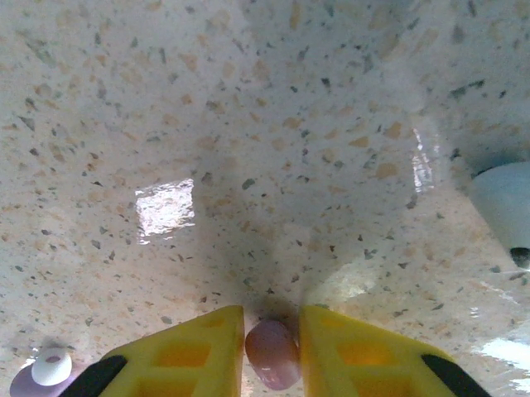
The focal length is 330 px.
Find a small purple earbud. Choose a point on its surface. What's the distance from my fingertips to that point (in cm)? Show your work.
Where the fingertips would meet: pixel (271, 322), depth ~ 9.3 cm
Small purple earbud: pixel (272, 356), depth ~ 8.7 cm
Ahead = object depth - fingertip depth = 8.7 - 9.3 = -0.6 cm
Right of the fingertips ~ 0.0 cm
Down from the fingertips ~ 0.7 cm
Straight-line distance = sqrt(ahead**2 + right**2 + down**2) = sqrt((-0.6)**2 + 0.0**2 + 0.7**2) = 0.9 cm
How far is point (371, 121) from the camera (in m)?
0.06
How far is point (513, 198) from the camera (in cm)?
5.7
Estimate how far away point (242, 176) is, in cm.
7.1
